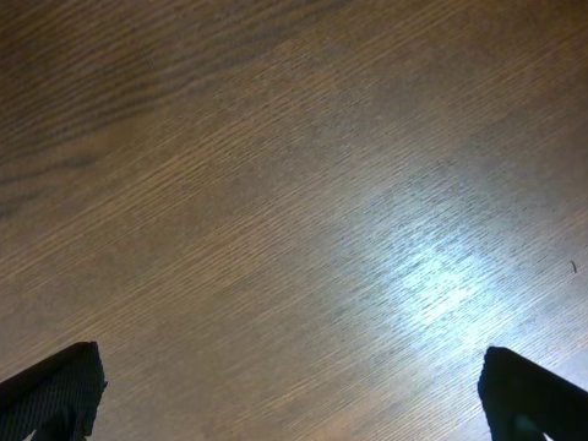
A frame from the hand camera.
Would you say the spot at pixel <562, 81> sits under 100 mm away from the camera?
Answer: no
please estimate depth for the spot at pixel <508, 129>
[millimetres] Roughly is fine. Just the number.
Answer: 236
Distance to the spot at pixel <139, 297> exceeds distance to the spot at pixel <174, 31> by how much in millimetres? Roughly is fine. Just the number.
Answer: 32
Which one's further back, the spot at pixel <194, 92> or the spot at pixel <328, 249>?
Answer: spot at pixel <328, 249>
